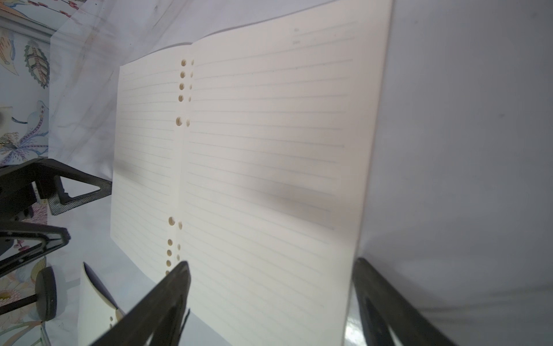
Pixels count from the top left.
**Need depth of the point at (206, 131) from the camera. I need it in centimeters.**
Approximately 15.2 cm.

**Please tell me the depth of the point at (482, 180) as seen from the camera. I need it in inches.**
The depth is 2.8 in.

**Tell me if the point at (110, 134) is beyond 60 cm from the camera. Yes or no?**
No

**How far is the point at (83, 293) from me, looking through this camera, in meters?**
Maybe 0.316 m.

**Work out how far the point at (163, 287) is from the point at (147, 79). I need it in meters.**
Around 0.201 m.

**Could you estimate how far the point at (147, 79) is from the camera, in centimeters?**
Its depth is about 20.3 cm.

